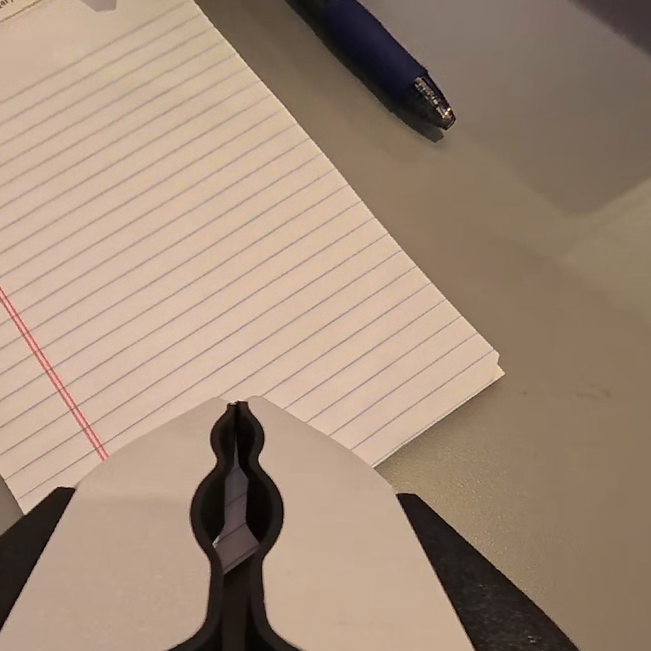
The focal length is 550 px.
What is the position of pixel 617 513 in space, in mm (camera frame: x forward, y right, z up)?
(150, 75, -51)

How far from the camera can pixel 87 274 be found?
157 millimetres

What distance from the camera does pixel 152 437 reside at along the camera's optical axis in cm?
10.3

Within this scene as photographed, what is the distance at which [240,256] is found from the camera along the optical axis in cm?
16.6

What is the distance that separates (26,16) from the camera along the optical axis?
0.629 feet

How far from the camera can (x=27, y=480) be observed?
13.0 cm

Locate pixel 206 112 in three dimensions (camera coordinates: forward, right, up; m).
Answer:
(0.185, -0.039, 0.064)

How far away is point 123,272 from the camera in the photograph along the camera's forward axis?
15.8 cm

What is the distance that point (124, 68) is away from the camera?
0.188 metres

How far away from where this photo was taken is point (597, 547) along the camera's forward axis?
5.72 inches

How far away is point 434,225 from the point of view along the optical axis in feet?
0.589
